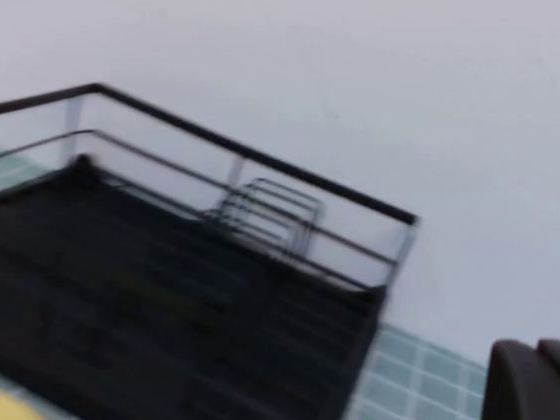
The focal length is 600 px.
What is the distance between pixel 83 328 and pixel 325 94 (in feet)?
1.050

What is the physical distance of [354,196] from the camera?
630mm

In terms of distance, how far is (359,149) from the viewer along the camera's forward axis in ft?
2.038

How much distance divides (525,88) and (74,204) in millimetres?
484

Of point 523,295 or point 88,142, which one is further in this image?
point 88,142

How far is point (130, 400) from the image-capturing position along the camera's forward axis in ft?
1.478

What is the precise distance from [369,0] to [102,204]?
1.213 feet

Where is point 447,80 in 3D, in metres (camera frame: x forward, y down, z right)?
(0.571, -0.123, 0.158)

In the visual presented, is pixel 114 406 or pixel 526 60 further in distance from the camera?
pixel 526 60

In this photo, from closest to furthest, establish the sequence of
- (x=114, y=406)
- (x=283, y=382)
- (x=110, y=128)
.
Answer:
(x=114, y=406) → (x=283, y=382) → (x=110, y=128)

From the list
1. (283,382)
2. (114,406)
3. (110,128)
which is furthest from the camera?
(110,128)

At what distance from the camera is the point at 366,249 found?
2.164ft

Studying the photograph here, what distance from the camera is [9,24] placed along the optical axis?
694mm

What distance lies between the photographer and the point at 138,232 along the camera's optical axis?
664 millimetres

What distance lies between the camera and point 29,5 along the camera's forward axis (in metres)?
0.679

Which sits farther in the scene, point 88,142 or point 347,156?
point 88,142

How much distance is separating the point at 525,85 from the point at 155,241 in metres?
0.403

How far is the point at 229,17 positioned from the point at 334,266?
0.954 feet

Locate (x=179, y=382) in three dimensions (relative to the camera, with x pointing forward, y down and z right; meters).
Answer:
(0.479, 0.137, -0.079)

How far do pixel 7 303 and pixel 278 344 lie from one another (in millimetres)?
235

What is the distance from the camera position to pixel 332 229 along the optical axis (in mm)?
667

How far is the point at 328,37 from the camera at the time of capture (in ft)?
1.938

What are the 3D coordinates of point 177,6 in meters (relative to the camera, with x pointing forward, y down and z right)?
(0.627, -0.210, -0.105)
